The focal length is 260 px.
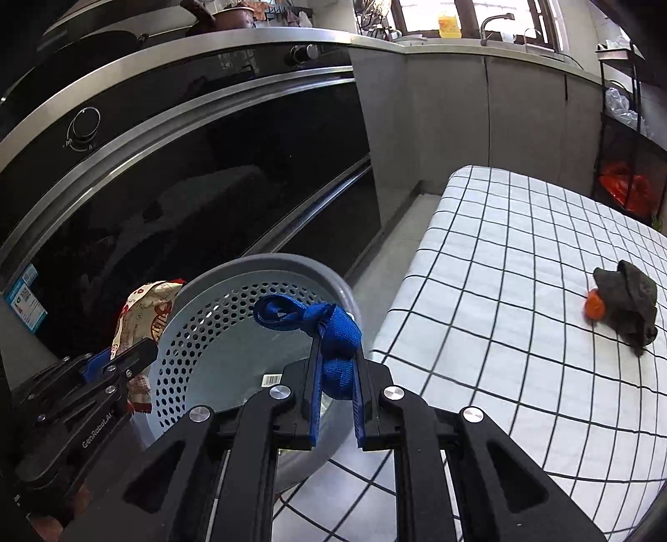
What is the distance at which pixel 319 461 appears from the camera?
143 mm

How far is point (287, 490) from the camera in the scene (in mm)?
135

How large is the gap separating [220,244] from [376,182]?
597mm

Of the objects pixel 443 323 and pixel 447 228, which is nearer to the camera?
pixel 443 323

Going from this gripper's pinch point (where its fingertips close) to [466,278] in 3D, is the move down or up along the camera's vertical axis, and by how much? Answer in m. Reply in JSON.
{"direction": "up", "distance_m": 0.042}

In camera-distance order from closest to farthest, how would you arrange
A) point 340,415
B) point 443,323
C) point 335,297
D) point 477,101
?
point 340,415 → point 443,323 → point 335,297 → point 477,101

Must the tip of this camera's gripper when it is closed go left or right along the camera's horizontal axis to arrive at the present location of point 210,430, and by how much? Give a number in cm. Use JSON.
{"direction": "left", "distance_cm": 3.7}

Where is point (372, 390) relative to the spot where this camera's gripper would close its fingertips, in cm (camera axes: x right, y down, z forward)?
(1.2, -0.1, -4.8)

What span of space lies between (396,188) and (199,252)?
2.692ft

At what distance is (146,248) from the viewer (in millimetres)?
299

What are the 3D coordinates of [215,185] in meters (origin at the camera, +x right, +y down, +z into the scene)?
(-0.196, -0.162, 0.366)

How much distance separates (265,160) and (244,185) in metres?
0.069

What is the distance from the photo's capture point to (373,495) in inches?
4.90

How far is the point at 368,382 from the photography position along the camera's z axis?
0.282 ft

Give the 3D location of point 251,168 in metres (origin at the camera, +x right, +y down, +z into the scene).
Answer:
(-0.152, -0.211, 0.415)

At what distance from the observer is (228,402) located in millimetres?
355

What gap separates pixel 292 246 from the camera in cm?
56.6

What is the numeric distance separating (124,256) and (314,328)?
33.1 cm

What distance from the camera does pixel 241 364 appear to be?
1.255 ft

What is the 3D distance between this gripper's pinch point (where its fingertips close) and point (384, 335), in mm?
95

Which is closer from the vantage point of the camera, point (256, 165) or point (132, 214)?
point (132, 214)

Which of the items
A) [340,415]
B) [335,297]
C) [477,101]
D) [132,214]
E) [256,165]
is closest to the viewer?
[340,415]

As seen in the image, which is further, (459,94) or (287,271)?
(459,94)

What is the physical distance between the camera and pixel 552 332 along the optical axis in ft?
0.554

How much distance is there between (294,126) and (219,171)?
20.2 centimetres

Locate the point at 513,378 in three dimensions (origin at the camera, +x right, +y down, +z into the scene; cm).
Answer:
(14.1, 7.4, 15.6)

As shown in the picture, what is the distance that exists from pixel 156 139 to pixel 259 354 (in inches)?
14.76
